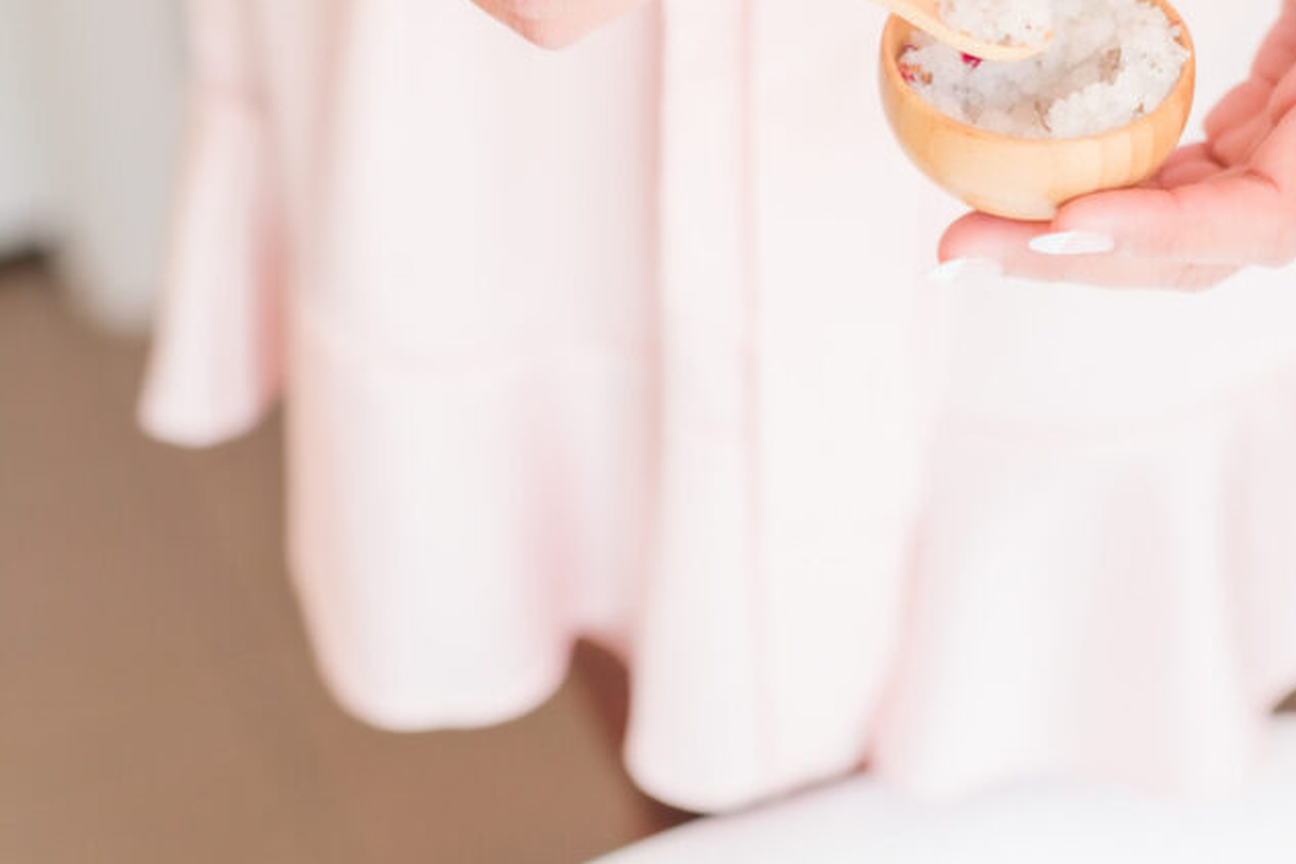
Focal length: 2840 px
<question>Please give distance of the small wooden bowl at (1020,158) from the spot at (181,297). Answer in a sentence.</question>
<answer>In the real scene, the small wooden bowl at (1020,158) and the spot at (181,297) are separated by 31.8 cm, point to point.</answer>
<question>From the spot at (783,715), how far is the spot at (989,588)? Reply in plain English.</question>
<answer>Straight-line distance, the spot at (783,715) to the spot at (989,588): 6.1 cm.</answer>
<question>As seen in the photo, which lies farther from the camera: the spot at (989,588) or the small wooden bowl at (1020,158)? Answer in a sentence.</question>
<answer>Of the two, the spot at (989,588) and the small wooden bowl at (1020,158), the farther is the spot at (989,588).</answer>
